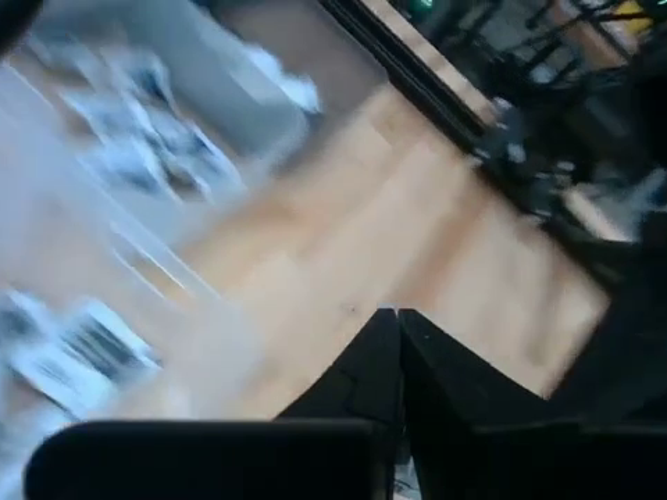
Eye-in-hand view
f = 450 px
Question: What is the direct line distance between the point at <399, 232> and the point at <288, 218> (cm)?
Answer: 11.8 cm.

Question: The point at <339, 188>: more than 20 cm from the lens or not?
Answer: Yep.

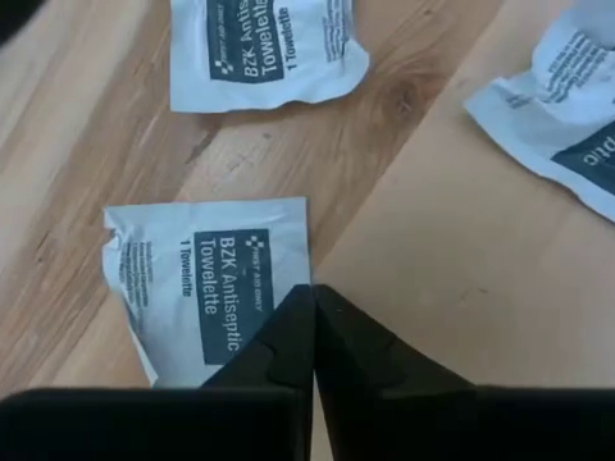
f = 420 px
Question: What is the direct line distance between the point at <533, 46> and the point at <210, 247> (cm)?
Answer: 9.7 cm.

Question: The point at <245, 58>: more than 4 cm from the lens or not?
Answer: Yep.

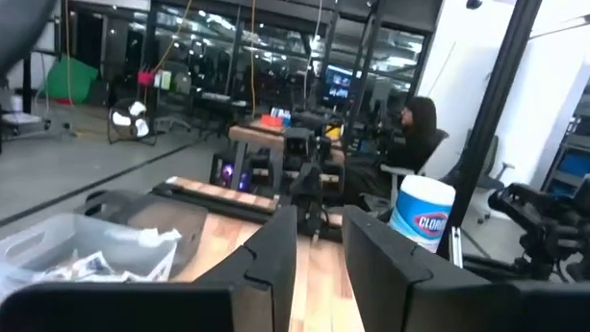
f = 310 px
Question: What is the direct line distance between the point at <197, 246> and the point at <394, 25> (cm)?
Answer: 516.2 cm.

Question: The point at <233, 81>: more than 200 cm from the lens or not?
Answer: Yep.

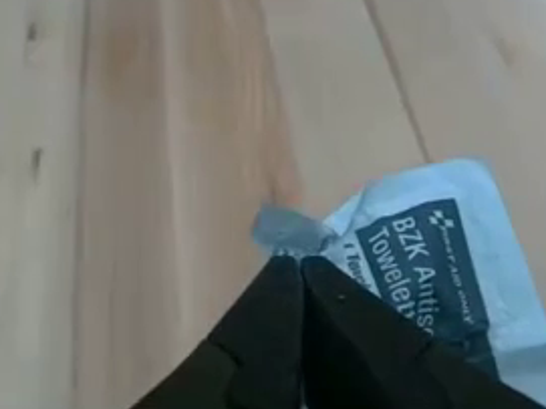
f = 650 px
Question: What is the direct line distance between the point at <115, 154> and the point at <458, 138> (cm)?
Answer: 12.3 cm.

Question: The point at <522, 230>: more than 37 cm from the lens or not?
Answer: Nope.

